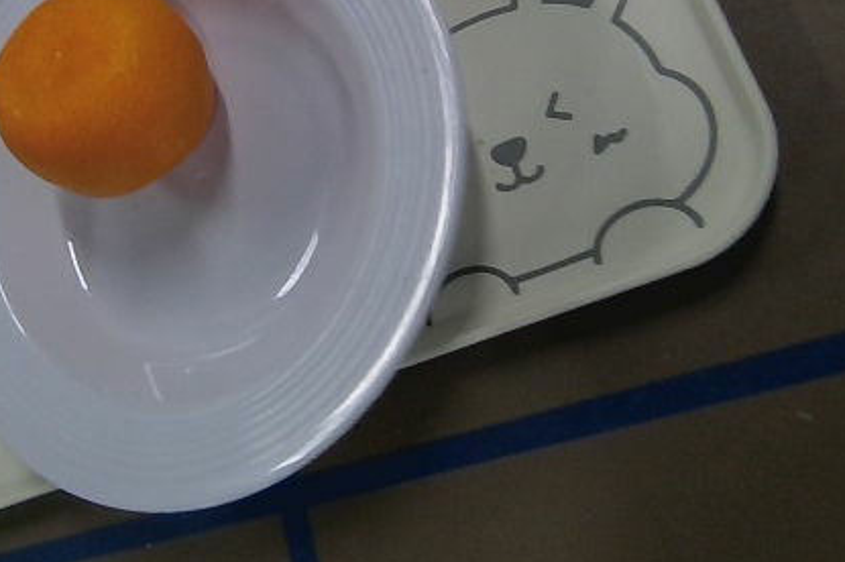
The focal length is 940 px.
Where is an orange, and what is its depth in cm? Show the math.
Location: (102, 80)
Edges: (28, 166), (179, 14)
Apparent size = √((179 - 28)² + (166 - 14)²) = 214 px
Actual size ≈ 6.7 cm
Distance = focal length · actual size / apparent size = 940 · 6.7 / 214 = 29.4 cm
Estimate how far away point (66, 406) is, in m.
0.307
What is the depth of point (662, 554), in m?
0.247
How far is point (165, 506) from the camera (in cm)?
27.9
